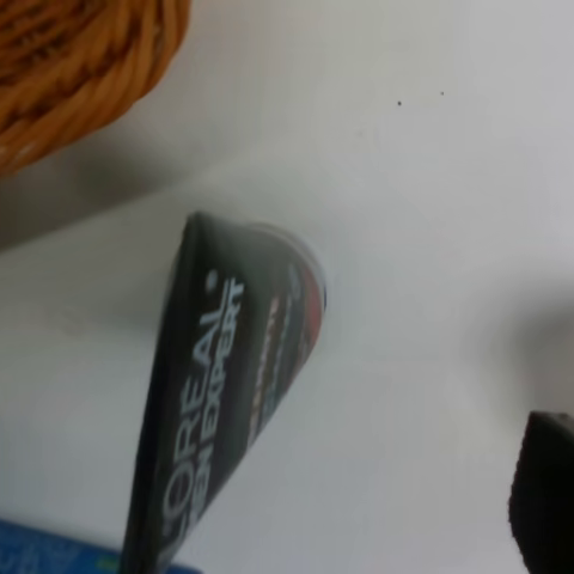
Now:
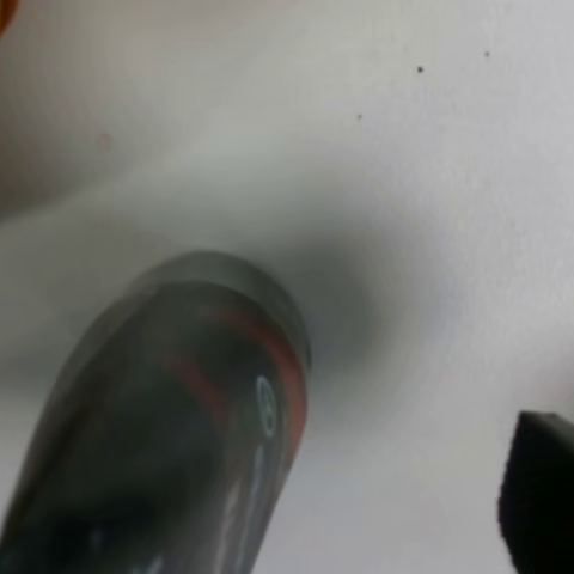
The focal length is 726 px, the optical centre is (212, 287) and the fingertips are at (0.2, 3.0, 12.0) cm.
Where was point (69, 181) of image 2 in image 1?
[168, 176]
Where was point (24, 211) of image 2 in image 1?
[135, 197]
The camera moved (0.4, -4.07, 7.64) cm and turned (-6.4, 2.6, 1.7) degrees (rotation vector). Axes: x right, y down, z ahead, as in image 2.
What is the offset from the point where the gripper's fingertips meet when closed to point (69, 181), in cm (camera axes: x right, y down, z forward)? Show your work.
Match in image 1: (168, 176)
Lens distortion: small
Without the rotation = (168, 176) rotated by (6.4, -2.6, -1.7) degrees = (129, 92)
Disparity in y = 92 - 181 = -89 px
Pixels from centre = 92 - 287 = -195 px
Depth = (focal length · move down - pixels from centre · move ahead) / disparity = (726 · (-4.07) - (-195) · 7.64) / (-89) = (-2954.82 - (-1489.8)) / (-89) = -1465.02 / (-89) = 16.5 cm
Right of the camera = (x - centre x) · depth / focal length = (69 - 212) · 16.5 / 726 = -3.2 cm
Down from the camera = (y - centre y) · depth / focal length = (181 - 287) · 16.5 / 726 = -2.4 cm
From the fingertips = (right, down, depth) - fingertips = (-3.2, -2.4, 16.5) - (0.2, 3.0, 12.0) = (-3.4, -5.4, 4.5) cm
Between the fingers? no
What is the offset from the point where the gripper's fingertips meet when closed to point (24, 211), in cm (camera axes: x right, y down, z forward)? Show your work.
Match in image 1: (135, 197)
Lens distortion: small
Without the rotation = (135, 197) rotated by (6.4, -2.6, -1.7) degrees = (96, 115)
Disparity in y = 115 - 211 = -96 px
Pixels from centre = 115 - 287 = -172 px
Depth = (focal length · move down - pixels from centre · move ahead) / disparity = (726 · (-4.07) - (-172) · 7.64) / (-96) = (-2954.82 - (-1314.08)) / (-96) = -1640.74 / (-96) = 17.1 cm
Right of the camera = (x - centre x) · depth / focal length = (24 - 212) · 17.1 / 726 = -4.4 cm
Down from the camera = (y - centre y) · depth / focal length = (211 - 287) · 17.1 / 726 = -1.8 cm
From the fingertips = (right, down, depth) - fingertips = (-4.4, -1.8, 17.1) - (0.2, 3.0, 12.0) = (-4.6, -4.8, 5.1) cm
Between the fingers? no
